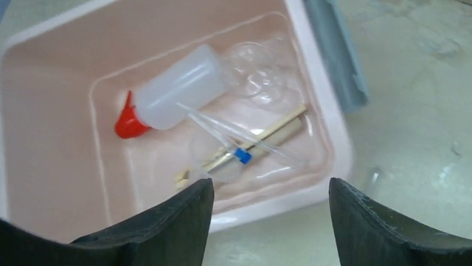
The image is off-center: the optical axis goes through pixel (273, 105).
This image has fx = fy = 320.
Along the camera's axes (x right, y down, z forward), how many metres is the lid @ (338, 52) from the gripper's fingertips in x, in y, and in z? Make each value positive if it lies on that axis's positive side of the fingertips.
(0.051, -0.075, 0.094)
